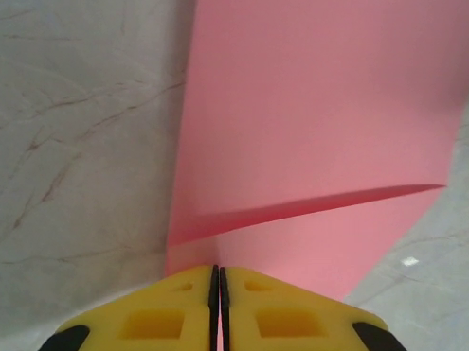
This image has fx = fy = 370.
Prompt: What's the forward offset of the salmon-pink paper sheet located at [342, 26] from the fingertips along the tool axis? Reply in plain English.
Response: Along the tool axis, the salmon-pink paper sheet located at [342, 26] sits beyond the tool tip by 35 millimeters.

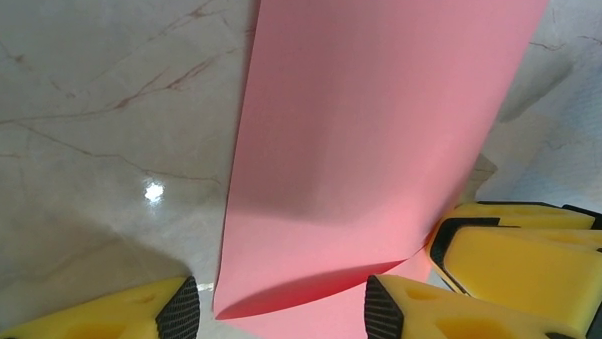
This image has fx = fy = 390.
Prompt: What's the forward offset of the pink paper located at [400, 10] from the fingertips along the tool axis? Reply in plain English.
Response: Along the tool axis, the pink paper located at [400, 10] sits beyond the tool tip by 22 millimeters.

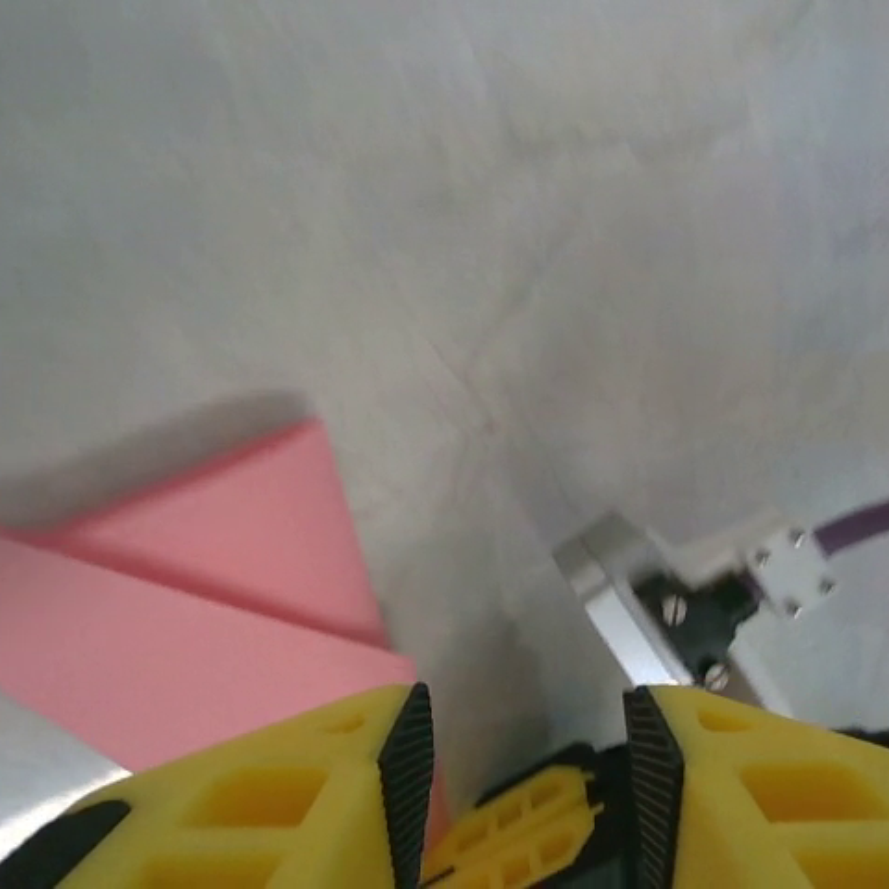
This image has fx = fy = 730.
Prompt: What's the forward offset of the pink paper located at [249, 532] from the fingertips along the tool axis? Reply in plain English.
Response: Along the tool axis, the pink paper located at [249, 532] sits beyond the tool tip by 66 millimeters.

